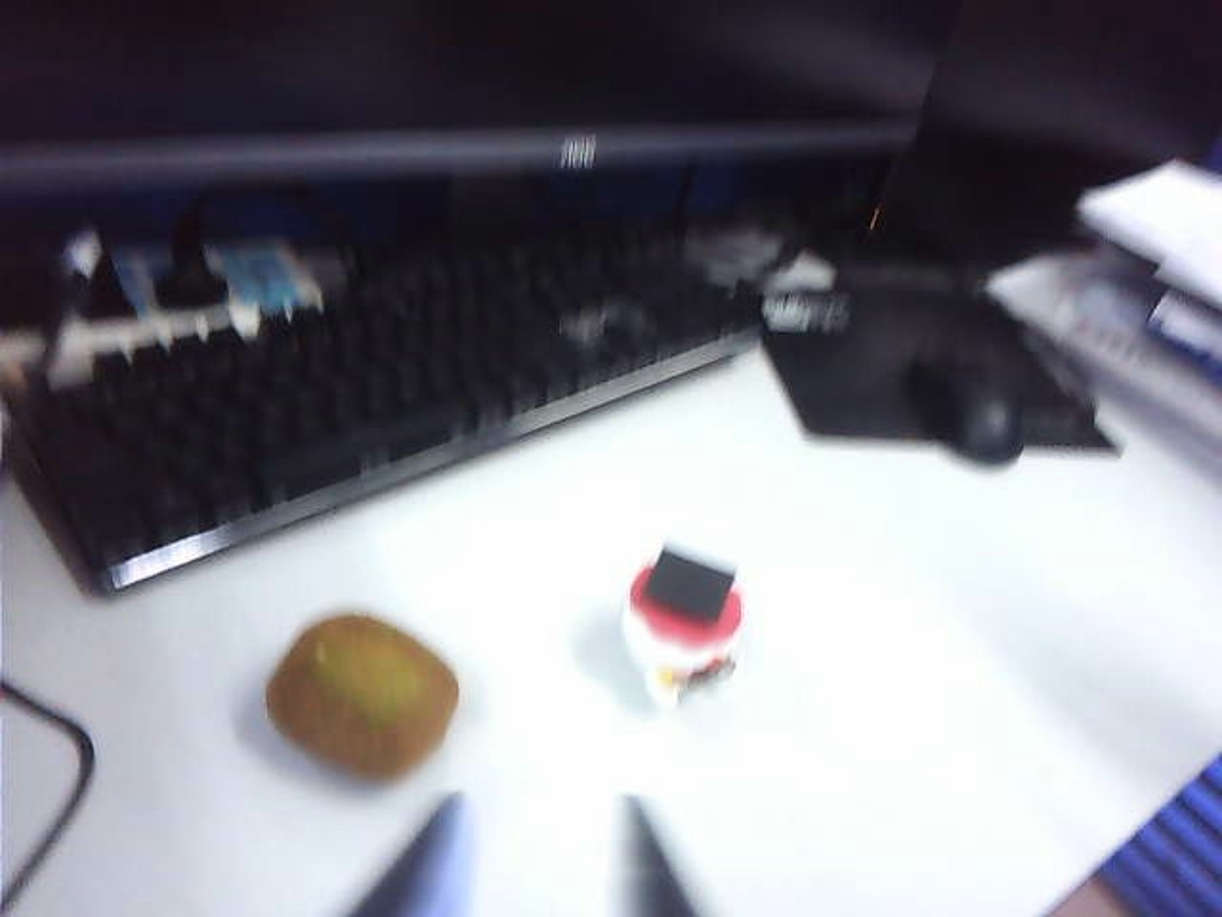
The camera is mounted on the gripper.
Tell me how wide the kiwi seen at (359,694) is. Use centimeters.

6.7 cm

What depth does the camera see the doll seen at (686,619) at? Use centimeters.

36.8 cm

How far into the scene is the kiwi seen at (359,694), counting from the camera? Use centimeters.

31.8 cm

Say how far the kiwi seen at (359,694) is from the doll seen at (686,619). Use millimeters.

134 mm

